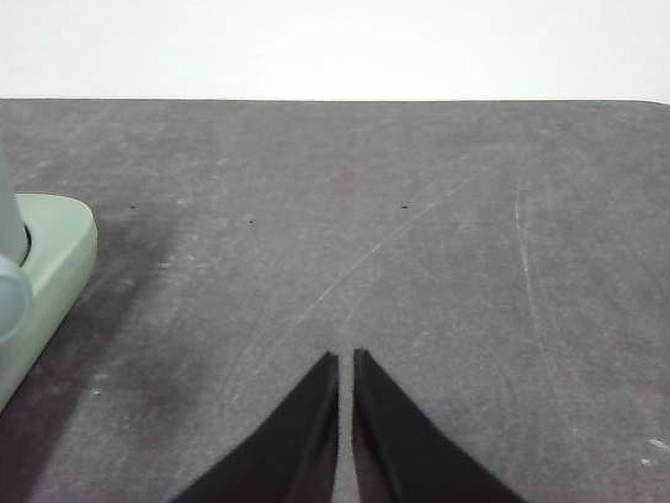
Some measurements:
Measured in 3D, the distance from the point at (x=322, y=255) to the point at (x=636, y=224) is 0.252 m.
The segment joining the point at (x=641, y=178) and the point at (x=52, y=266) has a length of 0.486 m.
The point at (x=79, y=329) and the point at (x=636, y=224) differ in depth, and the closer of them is the point at (x=79, y=329).
